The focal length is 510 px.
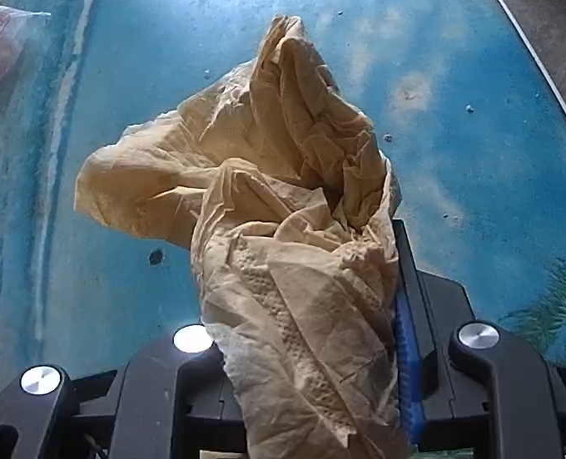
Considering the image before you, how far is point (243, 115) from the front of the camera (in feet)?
0.398

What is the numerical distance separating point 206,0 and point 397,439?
290mm

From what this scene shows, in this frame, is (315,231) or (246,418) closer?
(246,418)

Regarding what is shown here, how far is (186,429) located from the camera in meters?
0.071

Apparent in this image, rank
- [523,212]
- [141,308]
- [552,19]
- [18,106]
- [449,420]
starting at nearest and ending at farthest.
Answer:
[449,420] → [523,212] → [141,308] → [18,106] → [552,19]

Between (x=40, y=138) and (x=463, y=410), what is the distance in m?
0.287

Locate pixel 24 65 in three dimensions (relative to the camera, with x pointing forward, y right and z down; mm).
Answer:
(326, -191, -109)

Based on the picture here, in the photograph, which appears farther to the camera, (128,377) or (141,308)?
(141,308)

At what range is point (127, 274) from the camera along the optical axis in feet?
0.753

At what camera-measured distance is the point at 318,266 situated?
0.091 metres

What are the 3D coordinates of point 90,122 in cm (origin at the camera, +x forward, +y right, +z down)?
(27.9, -11.2, -5.7)

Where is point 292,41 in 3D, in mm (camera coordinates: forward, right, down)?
(110, 2, -42)

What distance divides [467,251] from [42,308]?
7.74 inches

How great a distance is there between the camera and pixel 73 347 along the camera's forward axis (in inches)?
8.67

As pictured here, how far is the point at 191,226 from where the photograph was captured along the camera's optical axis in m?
0.118

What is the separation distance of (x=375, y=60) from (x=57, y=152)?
0.609 ft

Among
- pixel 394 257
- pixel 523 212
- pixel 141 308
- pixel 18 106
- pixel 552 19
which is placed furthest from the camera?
pixel 552 19

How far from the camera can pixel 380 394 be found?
0.086 m

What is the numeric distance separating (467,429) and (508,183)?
15.2 centimetres

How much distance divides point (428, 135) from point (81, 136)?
0.189m

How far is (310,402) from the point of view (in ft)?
0.267

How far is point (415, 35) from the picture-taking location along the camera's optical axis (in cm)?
24.4

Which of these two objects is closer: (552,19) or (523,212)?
(523,212)
